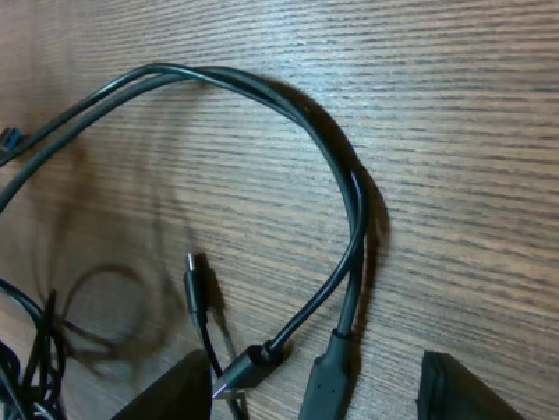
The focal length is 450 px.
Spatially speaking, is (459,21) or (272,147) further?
(272,147)

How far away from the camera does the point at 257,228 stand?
16.1 centimetres

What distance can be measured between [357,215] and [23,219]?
22.6cm

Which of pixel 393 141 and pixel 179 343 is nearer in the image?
pixel 393 141

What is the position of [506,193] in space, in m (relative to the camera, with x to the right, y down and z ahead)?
(0.057, -0.004, 0.107)

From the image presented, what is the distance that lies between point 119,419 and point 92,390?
203mm

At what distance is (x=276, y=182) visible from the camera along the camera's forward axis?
154 mm

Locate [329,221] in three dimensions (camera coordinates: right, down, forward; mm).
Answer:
(16, 4, 142)

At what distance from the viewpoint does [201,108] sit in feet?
0.57

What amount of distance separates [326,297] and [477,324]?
0.146 feet

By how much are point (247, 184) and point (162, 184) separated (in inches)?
1.88

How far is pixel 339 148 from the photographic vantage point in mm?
137

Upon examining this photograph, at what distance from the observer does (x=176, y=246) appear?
7.49 inches

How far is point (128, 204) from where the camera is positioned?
0.21 meters

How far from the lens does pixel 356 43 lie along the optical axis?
130mm

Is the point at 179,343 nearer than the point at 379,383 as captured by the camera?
No

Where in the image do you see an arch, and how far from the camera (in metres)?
(299, 110), 0.139 metres

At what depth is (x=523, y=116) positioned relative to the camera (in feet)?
0.34
